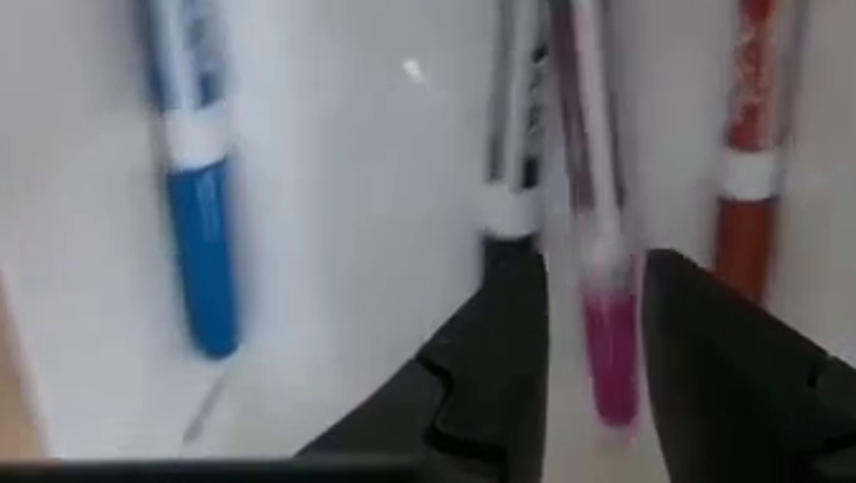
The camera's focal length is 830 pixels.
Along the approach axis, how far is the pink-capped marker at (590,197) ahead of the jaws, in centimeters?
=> 5.3
